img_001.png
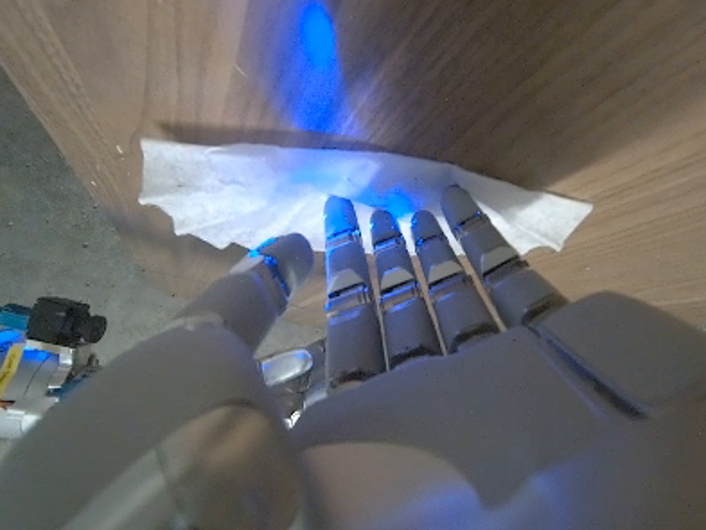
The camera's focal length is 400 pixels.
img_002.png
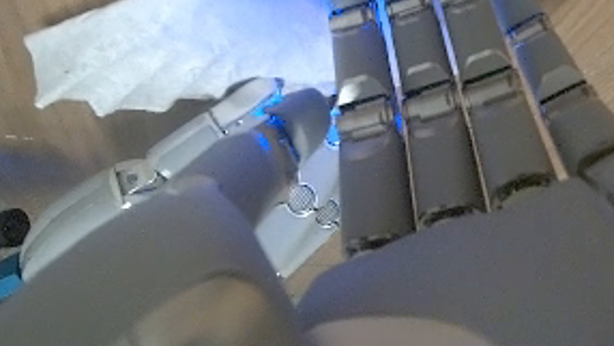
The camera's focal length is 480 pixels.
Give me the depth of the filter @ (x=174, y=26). 16.9 cm.
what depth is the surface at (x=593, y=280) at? 5.2 cm.
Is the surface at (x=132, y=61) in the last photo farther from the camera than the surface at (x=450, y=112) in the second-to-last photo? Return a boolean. True
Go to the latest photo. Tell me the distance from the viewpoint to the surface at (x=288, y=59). 17.8 cm.
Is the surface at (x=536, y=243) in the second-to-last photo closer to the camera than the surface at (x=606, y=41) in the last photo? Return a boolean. False
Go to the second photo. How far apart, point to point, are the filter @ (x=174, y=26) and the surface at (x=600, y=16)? 14.3 cm.
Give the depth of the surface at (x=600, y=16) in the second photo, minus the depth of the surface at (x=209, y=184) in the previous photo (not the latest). -6.6 cm.
